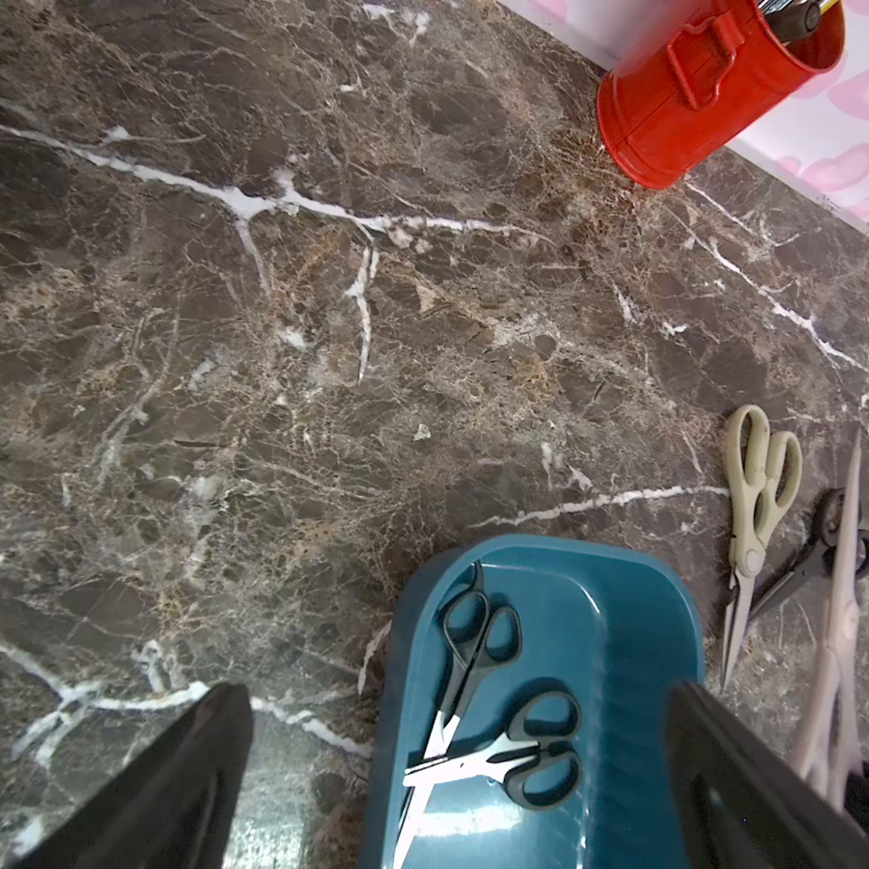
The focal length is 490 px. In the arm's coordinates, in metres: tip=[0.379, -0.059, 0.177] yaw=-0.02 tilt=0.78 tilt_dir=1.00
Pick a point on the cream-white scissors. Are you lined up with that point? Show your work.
Cream-white scissors: pixel (768, 460)
Going straight down, the gripper lands at: (306, 599)
Offset right in the picture ≈ 0.350 m
Offset up in the picture ≈ 0.078 m
Picture right, in the arm's axes = (cos(yaw), sin(yaw)) = (cos(-0.02), sin(-0.02)) = (1.000, -0.020)
Picture up, in the arm's axes = (-sin(yaw), cos(yaw)) = (0.020, 1.000)
Move = offset right · picture right + offset up · picture up = 0.350 · (1.000, -0.020) + 0.078 · (0.020, 1.000) = (0.352, 0.071) m
Goal = tip + move = (0.379, -0.059) + (0.352, 0.071) = (0.731, 0.012) m
Length of the move = √(0.352² + 0.071²) = 0.359 m
Lined up (within 0.02 m)? 0.359 ≥ 0.02, so no
